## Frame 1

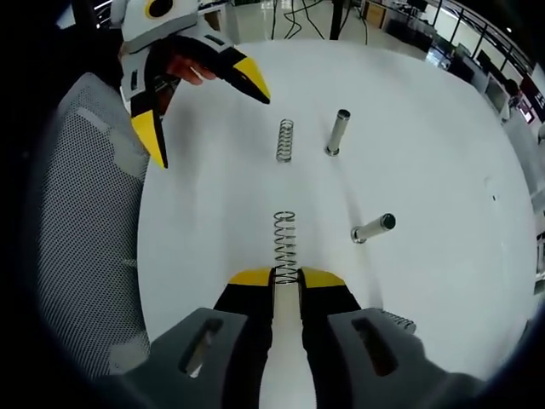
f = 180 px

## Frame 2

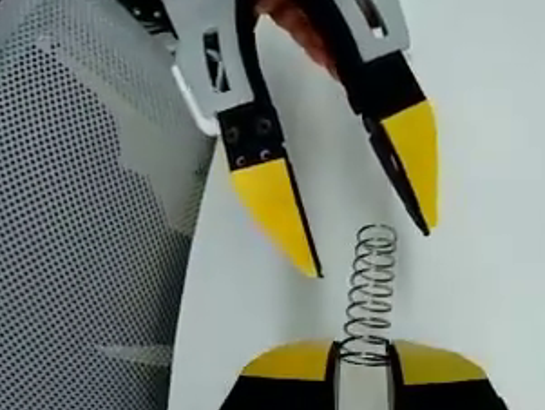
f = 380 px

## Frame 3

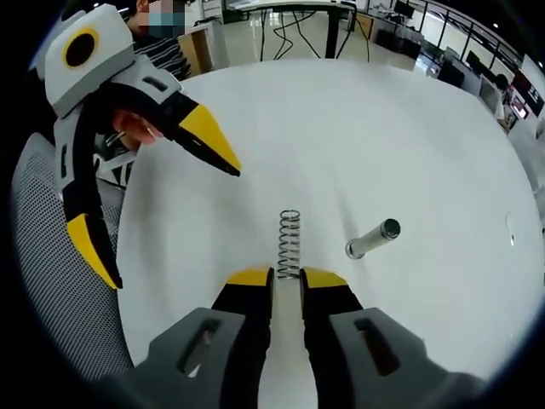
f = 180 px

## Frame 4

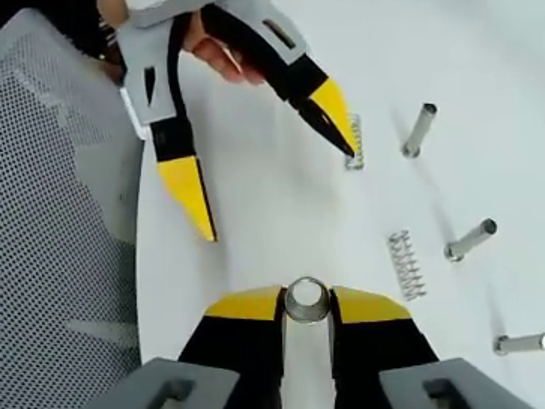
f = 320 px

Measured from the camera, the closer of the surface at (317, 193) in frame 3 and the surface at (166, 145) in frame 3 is the surface at (317, 193) in frame 3.
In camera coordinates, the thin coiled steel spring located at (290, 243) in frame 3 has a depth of 13.5cm.
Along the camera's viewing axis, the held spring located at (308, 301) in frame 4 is 12.5cm out.
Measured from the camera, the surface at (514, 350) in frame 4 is 16.5cm away.
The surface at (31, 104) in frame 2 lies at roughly 17.7cm from the camera.
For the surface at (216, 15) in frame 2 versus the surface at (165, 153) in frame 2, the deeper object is the surface at (165, 153) in frame 2.
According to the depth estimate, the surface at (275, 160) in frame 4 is 27.3cm from the camera.
